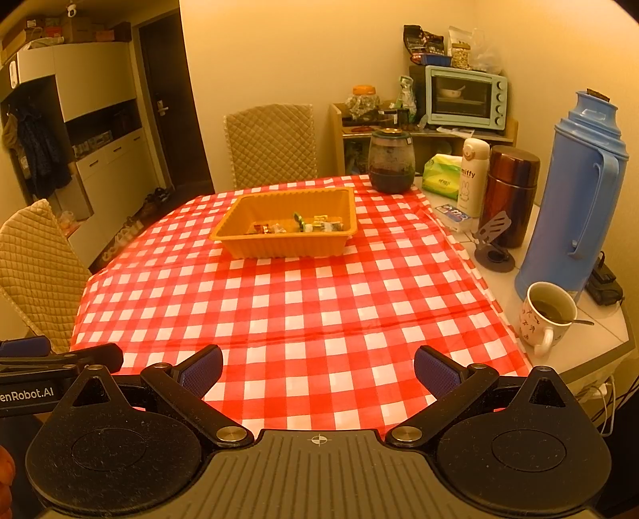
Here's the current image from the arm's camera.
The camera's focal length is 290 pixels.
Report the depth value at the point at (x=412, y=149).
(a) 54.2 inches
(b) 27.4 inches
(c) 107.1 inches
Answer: (b)
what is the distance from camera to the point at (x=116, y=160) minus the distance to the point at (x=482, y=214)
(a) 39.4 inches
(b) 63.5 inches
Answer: (b)
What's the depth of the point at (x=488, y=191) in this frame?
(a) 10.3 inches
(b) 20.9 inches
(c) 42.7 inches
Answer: (b)
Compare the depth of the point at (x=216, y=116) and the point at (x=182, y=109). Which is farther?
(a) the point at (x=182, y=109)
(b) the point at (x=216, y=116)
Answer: (a)
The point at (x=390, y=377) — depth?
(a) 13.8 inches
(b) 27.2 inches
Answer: (a)
